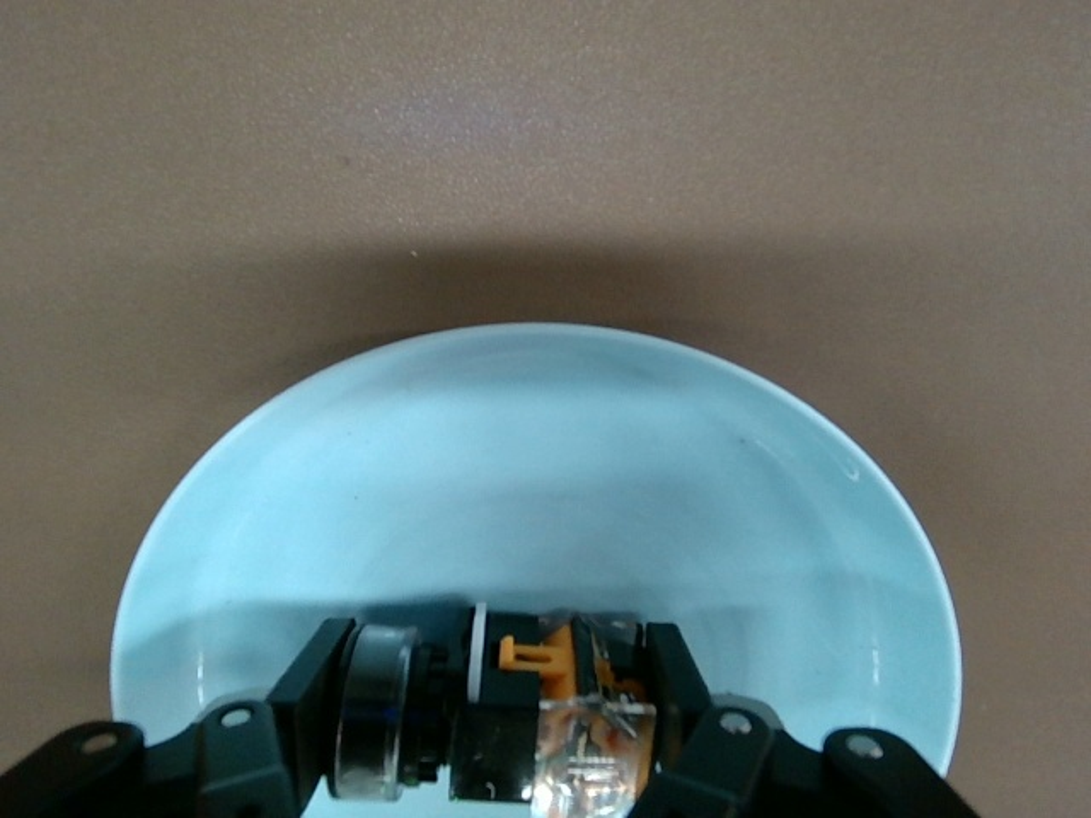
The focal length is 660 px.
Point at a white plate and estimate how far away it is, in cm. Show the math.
Pixel: (520, 467)
Endpoints: (153, 525), (933, 554)
Apparent size = √((933 - 153)² + (554 - 525)²) = 781 px
Physical size ≈ 15.7 cm
Distance from the camera = focal length × physical size / apparent size = 660 × 15.7 / 781 = 13.3 cm
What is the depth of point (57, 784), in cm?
9.5
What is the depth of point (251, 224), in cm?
13.0
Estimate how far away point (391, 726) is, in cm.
12.4
